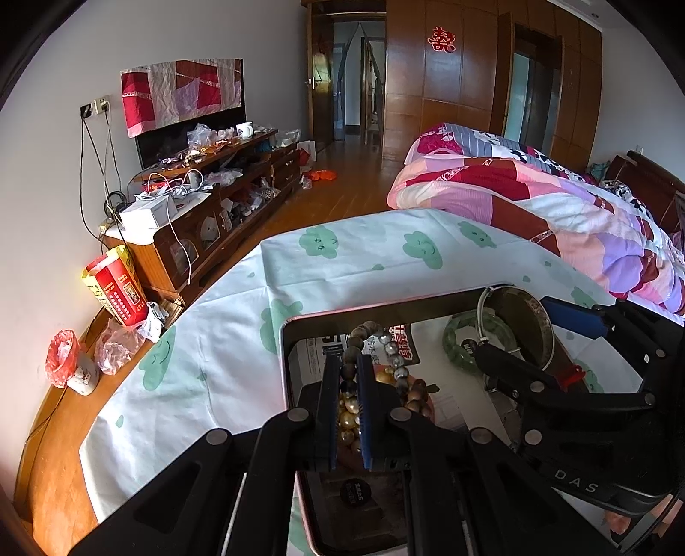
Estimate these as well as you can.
**Question:** Estimate, in the real 3D scene, the distance from the surface at (x=400, y=300) to the surface at (x=406, y=301). In cm, please.
**Answer:** 0.4 centimetres.

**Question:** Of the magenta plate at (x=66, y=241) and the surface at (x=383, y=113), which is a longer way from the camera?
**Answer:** I don't see a magenta plate.

**Question:** Which is closest to the camera between the surface at (x=168, y=460) and the surface at (x=526, y=235)?
**Answer:** The surface at (x=168, y=460).

**Question:** Can you see the tray? Answer yes or no.
**Answer:** Yes.

